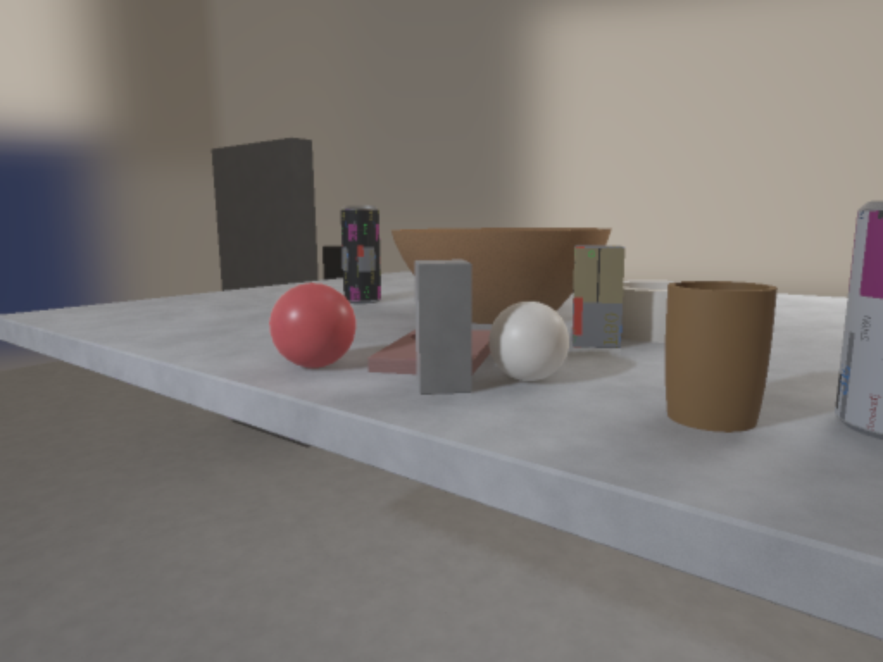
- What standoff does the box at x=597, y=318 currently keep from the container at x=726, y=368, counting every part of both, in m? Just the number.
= 0.164
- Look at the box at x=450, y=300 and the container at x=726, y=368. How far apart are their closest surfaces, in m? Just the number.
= 0.119
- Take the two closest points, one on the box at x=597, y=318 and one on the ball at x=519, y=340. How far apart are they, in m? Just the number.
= 0.095
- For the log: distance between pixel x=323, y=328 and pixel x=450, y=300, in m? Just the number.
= 0.109
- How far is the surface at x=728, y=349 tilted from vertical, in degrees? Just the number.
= 1
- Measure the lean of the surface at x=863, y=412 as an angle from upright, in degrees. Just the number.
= 0
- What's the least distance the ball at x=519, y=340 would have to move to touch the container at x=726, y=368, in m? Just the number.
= 0.074
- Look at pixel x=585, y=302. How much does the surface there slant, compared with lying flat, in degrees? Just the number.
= 90
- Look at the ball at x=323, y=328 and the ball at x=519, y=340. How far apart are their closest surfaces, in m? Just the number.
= 0.108
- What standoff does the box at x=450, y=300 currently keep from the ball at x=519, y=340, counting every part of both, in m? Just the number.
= 0.018
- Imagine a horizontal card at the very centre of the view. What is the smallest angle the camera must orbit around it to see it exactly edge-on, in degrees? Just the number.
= 10
